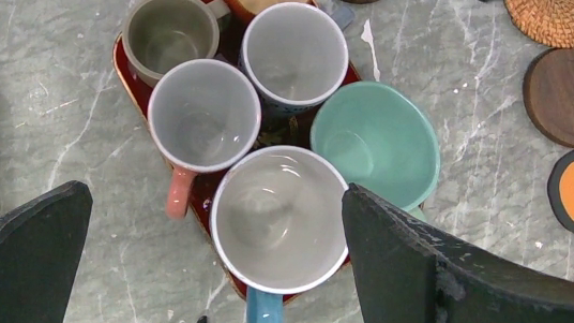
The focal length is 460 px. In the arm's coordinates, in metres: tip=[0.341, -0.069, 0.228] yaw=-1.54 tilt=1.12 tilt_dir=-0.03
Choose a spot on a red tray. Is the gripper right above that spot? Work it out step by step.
Red tray: at (124, 73)
Where the gripper would land: (190, 220)
Error right in the image: about -0.054 m
Error up in the image: about 0.107 m
Image right, in the arm's axes = (cos(yaw), sin(yaw)) = (cos(-1.54), sin(-1.54)) = (0.031, -1.000)
Image up, in the arm's axes = (-sin(yaw), cos(yaw)) = (1.000, 0.031)
Move = error right * image right + error up * image up = -0.054 * (0.031, -1.000) + 0.107 * (1.000, 0.031) = (0.105, 0.057) m
Target = tip + move = (0.341, -0.069) + (0.105, 0.057) = (0.446, -0.012) m
Length of the move = sqrt(0.105^2 + 0.057^2) = 0.119 m
Lined up (within 0.02 m)? 0.119 >= 0.02, so no
